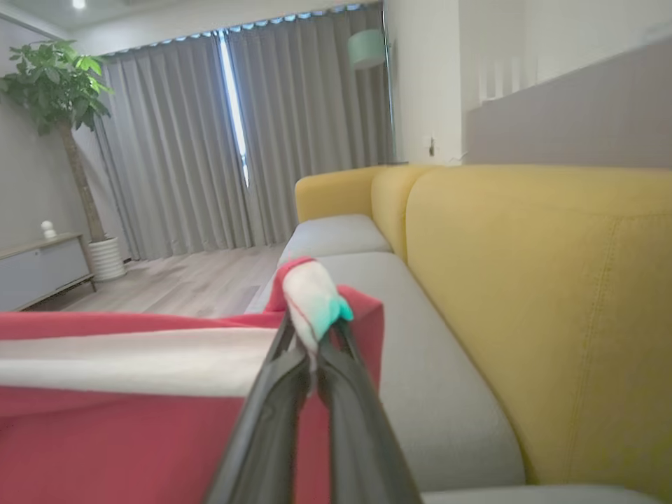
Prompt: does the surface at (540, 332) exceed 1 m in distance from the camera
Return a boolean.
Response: false

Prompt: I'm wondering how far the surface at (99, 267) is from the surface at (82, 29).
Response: They're about 2.22 m apart.

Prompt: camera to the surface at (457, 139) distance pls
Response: Roughly 1.66 m.

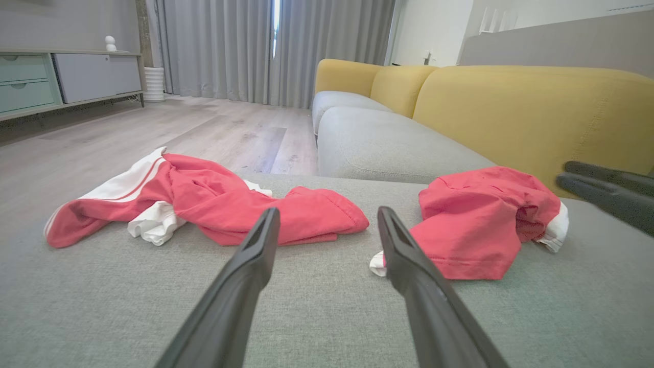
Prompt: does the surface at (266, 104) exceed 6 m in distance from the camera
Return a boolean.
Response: false

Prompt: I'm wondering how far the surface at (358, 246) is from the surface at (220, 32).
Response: They're about 3.72 m apart.

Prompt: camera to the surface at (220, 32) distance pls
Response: Roughly 3.03 m.

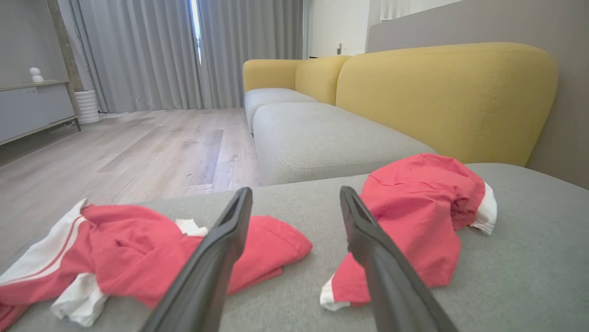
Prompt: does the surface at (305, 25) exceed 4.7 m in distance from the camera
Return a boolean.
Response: false

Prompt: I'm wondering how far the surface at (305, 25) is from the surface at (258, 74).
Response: They're about 1.18 m apart.

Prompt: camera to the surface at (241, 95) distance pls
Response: Roughly 3.36 m.

